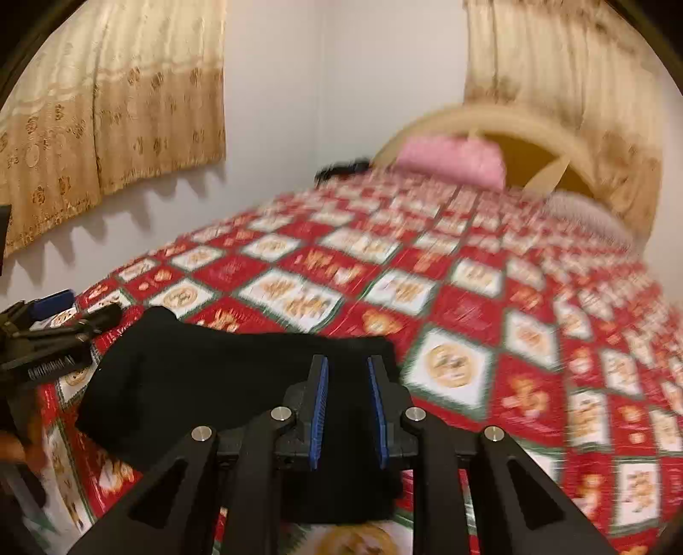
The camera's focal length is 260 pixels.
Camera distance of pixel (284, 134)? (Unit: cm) 149.9 cm
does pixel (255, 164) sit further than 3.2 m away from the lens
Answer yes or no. No
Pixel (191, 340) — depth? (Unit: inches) 8.1 in
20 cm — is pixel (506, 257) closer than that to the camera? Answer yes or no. No
